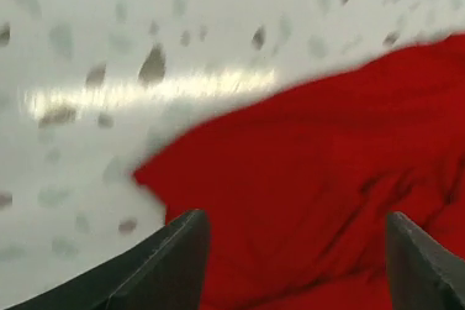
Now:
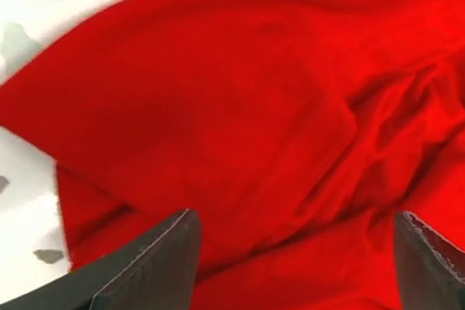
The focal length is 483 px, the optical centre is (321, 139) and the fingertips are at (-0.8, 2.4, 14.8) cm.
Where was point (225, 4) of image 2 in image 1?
[275, 121]
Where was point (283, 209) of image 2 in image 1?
[305, 258]
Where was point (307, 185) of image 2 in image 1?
[322, 243]
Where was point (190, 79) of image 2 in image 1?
[252, 167]
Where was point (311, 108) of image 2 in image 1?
[327, 190]
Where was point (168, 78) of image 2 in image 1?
[239, 165]
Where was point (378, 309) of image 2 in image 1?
out of view
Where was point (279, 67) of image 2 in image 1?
[307, 162]
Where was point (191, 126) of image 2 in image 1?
[250, 197]
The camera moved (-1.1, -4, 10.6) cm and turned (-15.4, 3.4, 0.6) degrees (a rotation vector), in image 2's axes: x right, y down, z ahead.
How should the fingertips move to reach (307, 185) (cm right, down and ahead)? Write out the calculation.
In image 1: (322, 243)
Lens distortion: small
Without the rotation = (322, 243) rotated by (15.4, -3.4, -0.6) degrees = (294, 112)
Parallax in y = 112 − 185 = -73 px
Pixels from centre = 112 − 139 = -27 px
Depth = (focal length × move down − pixels from centre × move ahead) ÷ parallax = (483 × (-4) − (-27) × 10.6) ÷ (-73) = (-1932 − (-286.2)) ÷ (-73) = -1645.8 ÷ (-73) = 22.5 cm
Right of the camera = (x − centre x) × depth ÷ focal length = (307 − 321) × 22.5 ÷ 483 = -0.7 cm
Down from the camera = (y − centre y) × depth ÷ focal length = (185 − 139) × 22.5 ÷ 483 = 2.1 cm
From the fingertips = (right, down, depth) − fingertips = (-0.7, 2.1, 22.5) − (-0.8, 2.4, 14.8) = (0.1, -0.3, 7.7) cm
Between the fingers? no
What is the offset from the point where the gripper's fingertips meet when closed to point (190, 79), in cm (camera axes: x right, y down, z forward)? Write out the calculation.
In image 1: (252, 167)
Lens distortion: small
Without the rotation = (252, 167) rotated by (15.4, -3.4, -0.6) degrees = (220, 36)
Parallax in y = 36 − 79 = -43 px
Pixels from centre = 36 − 139 = -103 px
Depth = (focal length × move down − pixels from centre × move ahead) ÷ parallax = (483 × (-4) − (-103) × 10.6) ÷ (-43) = (-1932 − (-1091.8)) ÷ (-43) = -840.2 ÷ (-43) = 19.5 cm
Right of the camera = (x − centre x) × depth ÷ focal length = (190 − 321) × 19.5 ÷ 483 = -5.3 cm
Down from the camera = (y − centre y) × depth ÷ focal length = (79 − 139) × 19.5 ÷ 483 = -2.4 cm
From the fingertips = (right, down, depth) − fingertips = (-5.3, -2.4, 19.5) − (-0.8, 2.4, 14.8) = (-4.5, -4.8, 4.7) cm
Between the fingers? no
